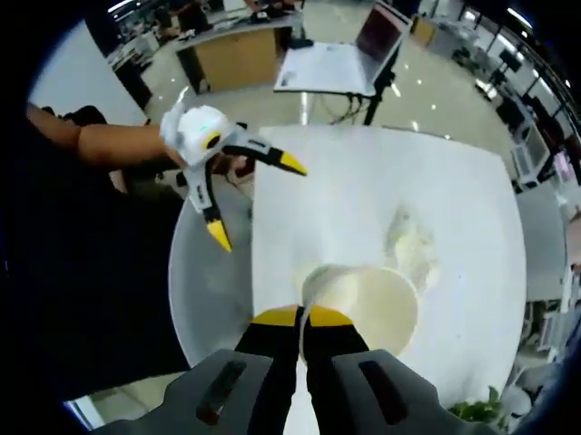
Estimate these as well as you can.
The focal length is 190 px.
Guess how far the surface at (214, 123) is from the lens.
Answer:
18.0 cm
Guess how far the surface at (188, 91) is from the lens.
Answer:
172.1 cm
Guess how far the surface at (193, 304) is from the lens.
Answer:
32.3 cm
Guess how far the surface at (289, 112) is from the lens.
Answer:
153.0 cm
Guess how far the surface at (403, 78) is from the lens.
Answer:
184.1 cm
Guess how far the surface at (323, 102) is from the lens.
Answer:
155.9 cm
